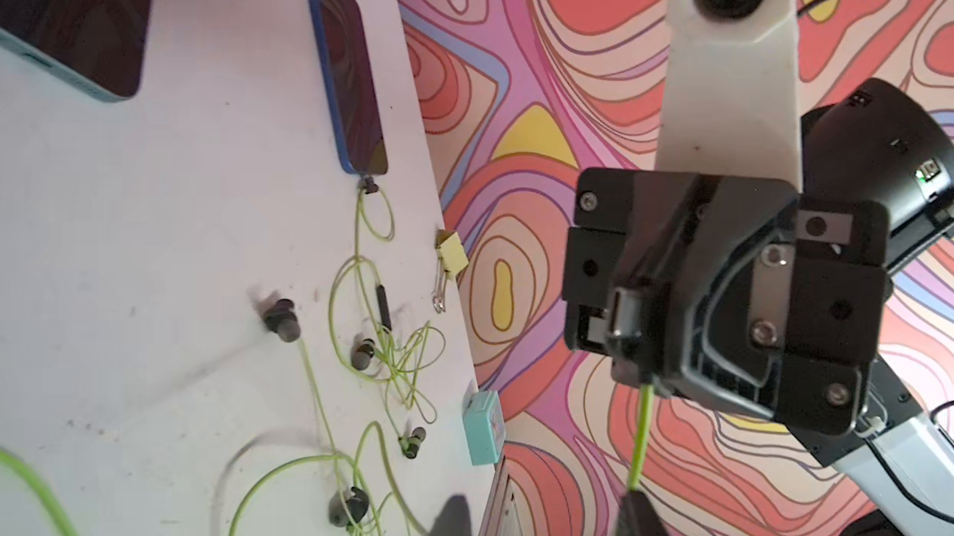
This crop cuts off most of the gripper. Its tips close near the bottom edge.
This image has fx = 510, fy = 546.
| fingertips to the phone near (333, 4) (cm) | 42.3 |
